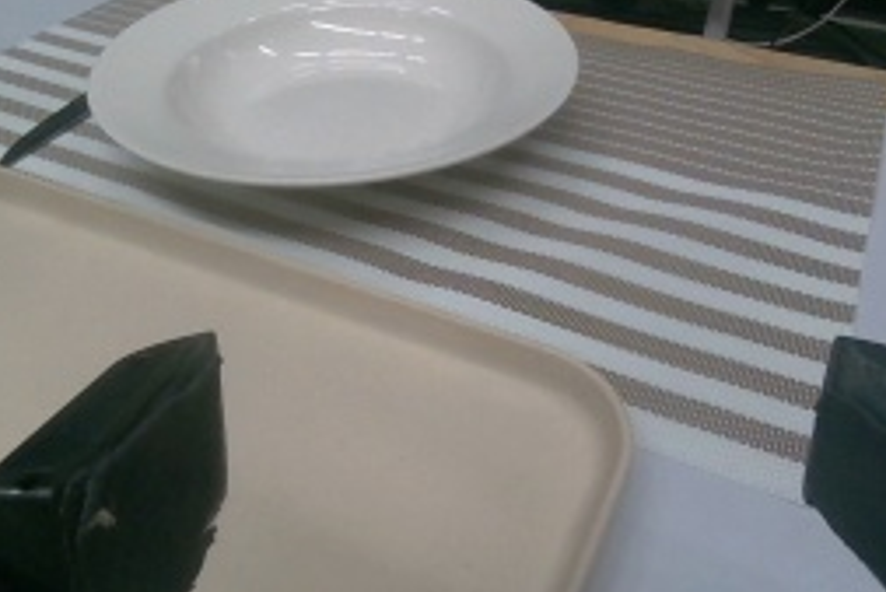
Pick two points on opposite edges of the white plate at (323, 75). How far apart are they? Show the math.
Actual size ≈ 20.7 cm
Edges: (92, 77), (576, 77)
Size in the image = 576 - 92 = 484 px
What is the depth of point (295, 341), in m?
0.255
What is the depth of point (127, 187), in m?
0.326
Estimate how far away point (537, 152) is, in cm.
34.1
